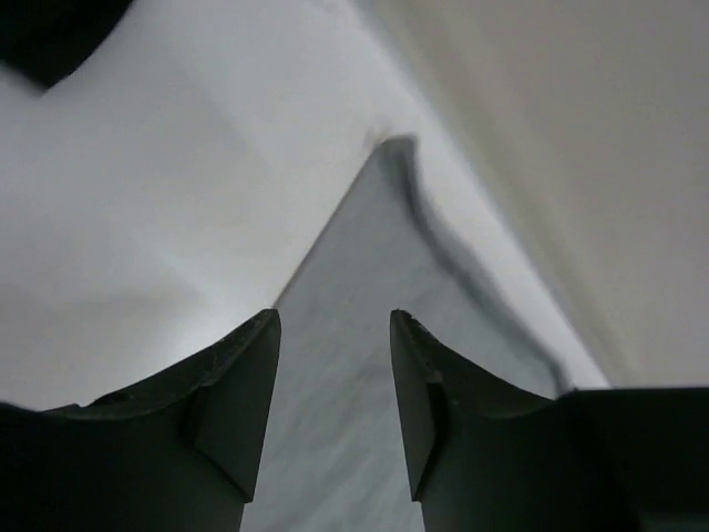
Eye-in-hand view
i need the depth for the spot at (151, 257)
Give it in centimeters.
19.9

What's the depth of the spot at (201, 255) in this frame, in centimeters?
21.4

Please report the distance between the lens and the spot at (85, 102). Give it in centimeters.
18.3

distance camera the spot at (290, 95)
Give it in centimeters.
25.1

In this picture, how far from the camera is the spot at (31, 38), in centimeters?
16.9

